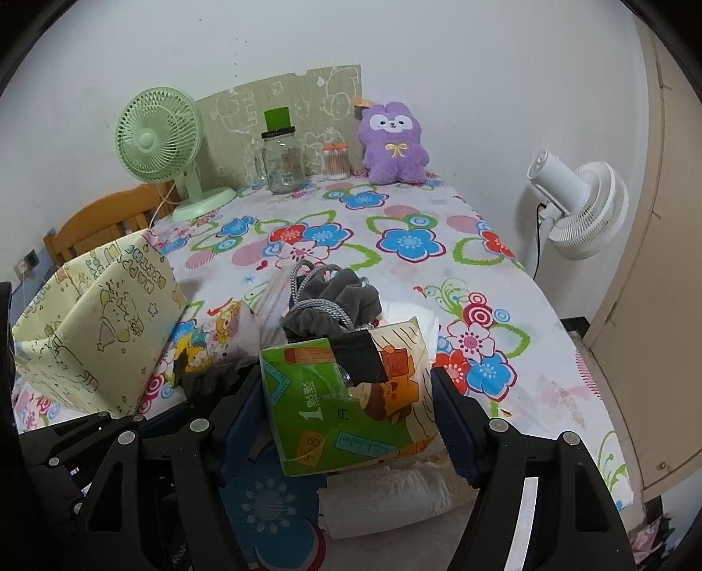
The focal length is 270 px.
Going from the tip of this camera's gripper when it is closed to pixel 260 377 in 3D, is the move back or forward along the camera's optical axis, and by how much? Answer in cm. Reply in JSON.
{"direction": "back", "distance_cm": 2.5}

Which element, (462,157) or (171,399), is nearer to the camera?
(171,399)

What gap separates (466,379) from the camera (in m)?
0.167

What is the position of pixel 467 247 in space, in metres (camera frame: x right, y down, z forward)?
(0.141, -0.063, 0.295)

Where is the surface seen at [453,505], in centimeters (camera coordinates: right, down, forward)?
(5.0, 9.9, 9.6)

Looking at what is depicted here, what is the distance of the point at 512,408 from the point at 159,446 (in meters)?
0.188

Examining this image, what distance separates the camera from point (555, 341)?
0.175 metres

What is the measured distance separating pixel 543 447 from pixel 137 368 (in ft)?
0.858

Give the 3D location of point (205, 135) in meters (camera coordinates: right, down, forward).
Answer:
(-0.384, -0.445, 0.550)

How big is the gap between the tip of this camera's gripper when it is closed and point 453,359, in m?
0.090

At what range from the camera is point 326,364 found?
10.6 centimetres

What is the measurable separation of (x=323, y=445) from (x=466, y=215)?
0.384m

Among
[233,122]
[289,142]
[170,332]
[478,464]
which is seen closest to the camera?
[478,464]

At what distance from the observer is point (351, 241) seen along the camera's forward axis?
32.8cm

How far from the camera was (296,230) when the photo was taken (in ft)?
1.226

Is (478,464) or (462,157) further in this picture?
(462,157)

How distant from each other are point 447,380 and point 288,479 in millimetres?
105

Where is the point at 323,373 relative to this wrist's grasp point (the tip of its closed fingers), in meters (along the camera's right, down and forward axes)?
(-0.011, -0.008, -0.025)

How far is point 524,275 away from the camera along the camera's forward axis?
0.807ft

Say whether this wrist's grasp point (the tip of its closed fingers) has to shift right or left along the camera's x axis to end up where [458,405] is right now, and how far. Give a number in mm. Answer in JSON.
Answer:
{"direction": "right", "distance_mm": 37}

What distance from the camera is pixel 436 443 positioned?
0.444 ft

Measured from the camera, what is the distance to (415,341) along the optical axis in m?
0.115

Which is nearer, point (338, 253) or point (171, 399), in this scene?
point (171, 399)

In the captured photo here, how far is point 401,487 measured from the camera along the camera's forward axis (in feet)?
0.348

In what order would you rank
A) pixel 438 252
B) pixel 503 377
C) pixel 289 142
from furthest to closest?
1. pixel 289 142
2. pixel 438 252
3. pixel 503 377

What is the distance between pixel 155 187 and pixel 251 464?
31.70 inches

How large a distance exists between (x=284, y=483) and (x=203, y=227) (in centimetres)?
47.2
